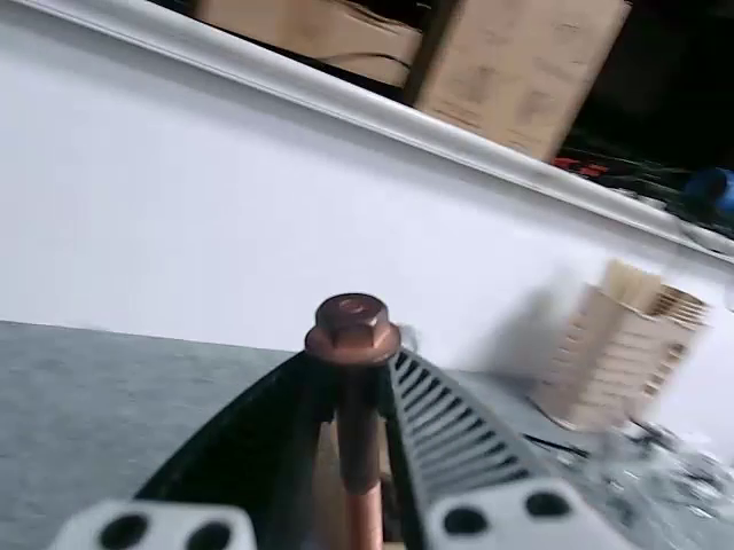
<question>Determine whether the spot at (481, 226) or the spot at (217, 194) is closer to the camera.</question>
<answer>The spot at (217, 194), it seems.</answer>
<question>Please determine how far apart the spot at (384, 126) and the spot at (481, 226) are.</question>
<answer>Best guess: 16.5 centimeters.</answer>
<question>Estimate the distance between the camera and the spot at (163, 325).</question>
<answer>Approximately 48.4 centimeters.</answer>
<question>So how far away from us is the spot at (188, 88) in this picture?</question>
<answer>The spot at (188, 88) sits about 42.3 centimeters away.</answer>
